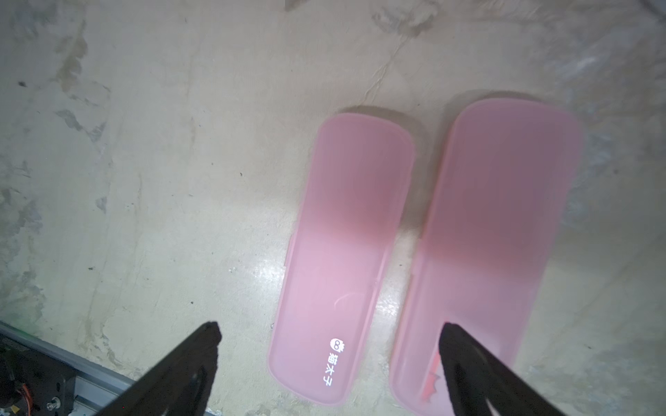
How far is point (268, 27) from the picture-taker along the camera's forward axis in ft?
0.656

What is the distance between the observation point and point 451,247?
175mm

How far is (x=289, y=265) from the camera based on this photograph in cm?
20.6

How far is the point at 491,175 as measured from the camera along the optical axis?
0.168 m

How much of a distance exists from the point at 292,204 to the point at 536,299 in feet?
0.648

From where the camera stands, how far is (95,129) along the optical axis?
0.822ft

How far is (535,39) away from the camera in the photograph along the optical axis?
0.159 metres

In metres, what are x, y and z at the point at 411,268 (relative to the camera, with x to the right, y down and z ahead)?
(0.066, 0.047, 0.187)

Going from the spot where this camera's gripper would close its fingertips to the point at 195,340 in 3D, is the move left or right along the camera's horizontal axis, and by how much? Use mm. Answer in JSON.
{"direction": "left", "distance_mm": 48}

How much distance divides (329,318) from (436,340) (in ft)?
0.274

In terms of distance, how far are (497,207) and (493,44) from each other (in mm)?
107

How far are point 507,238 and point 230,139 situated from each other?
23.7cm

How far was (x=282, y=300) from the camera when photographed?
0.666 ft

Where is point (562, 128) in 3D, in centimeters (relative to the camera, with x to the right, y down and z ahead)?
(15.8, -4.9, 15.8)

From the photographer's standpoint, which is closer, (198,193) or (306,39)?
(306,39)

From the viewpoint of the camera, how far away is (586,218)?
0.160m

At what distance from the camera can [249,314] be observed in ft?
0.729

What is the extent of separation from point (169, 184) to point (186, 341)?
0.650 ft

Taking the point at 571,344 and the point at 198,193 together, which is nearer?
the point at 571,344

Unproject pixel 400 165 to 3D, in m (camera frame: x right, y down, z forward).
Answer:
(0.056, -0.029, 0.183)

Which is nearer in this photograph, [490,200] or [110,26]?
[490,200]

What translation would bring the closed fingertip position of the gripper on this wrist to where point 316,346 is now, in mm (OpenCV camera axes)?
(-11, 59, 101)

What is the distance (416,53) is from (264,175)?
152 mm

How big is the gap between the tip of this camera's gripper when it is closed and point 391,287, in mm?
111

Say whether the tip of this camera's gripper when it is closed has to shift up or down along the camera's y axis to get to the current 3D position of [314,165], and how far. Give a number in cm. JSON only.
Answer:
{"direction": "up", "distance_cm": 8.3}
